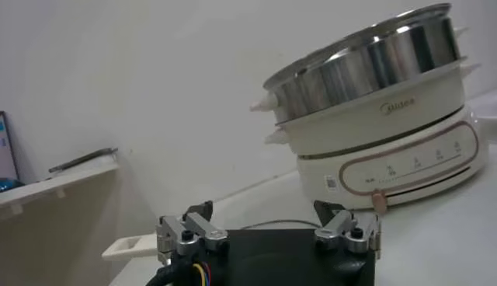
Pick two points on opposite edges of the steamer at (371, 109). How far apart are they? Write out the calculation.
Physical size ≈ 21.0 cm
Edges: (342, 38), (409, 200)
Size in pixels = √((409 − 342)² + (200 − 38)²) = 175 px
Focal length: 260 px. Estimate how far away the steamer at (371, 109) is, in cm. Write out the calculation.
Depth = focal length × physical size ÷ size in pixels = 260 × 21.0 ÷ 175 = 31.2 cm
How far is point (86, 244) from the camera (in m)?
0.75
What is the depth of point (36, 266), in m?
0.75
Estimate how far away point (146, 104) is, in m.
0.73
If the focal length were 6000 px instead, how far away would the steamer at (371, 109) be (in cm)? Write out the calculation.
Depth = focal length × physical size ÷ size in pixels = 6000 × 21.0 ÷ 175 = 720.0 cm
